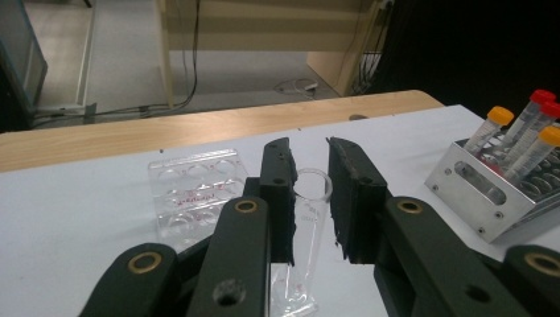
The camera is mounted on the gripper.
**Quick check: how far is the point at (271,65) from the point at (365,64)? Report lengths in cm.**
That's roughly 74.2 cm.

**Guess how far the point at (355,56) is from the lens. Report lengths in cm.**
Roughly 177.2 cm.

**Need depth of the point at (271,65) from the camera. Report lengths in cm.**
Close to 225.0 cm.

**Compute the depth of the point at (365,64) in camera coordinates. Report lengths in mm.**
Estimated at 1859 mm.

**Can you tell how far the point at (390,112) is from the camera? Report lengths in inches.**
Estimated at 22.4 in.

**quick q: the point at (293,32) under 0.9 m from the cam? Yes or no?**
No.

